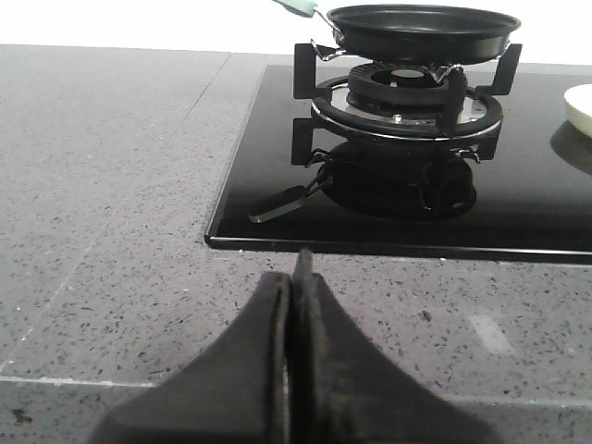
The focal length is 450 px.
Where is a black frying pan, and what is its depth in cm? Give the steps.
Pixel: (412, 34)
Edges: (343, 32), (507, 37)
Apparent span = √((507 - 343)² + (37 - 32)²) = 164 px
Actual span ≈ 13.1 cm
Distance from the camera = focal length × actual span / apparent span = 450 × 13.1 / 164 = 35.9 cm
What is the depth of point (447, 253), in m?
0.245
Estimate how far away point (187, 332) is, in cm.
19.0
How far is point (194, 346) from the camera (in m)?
0.184
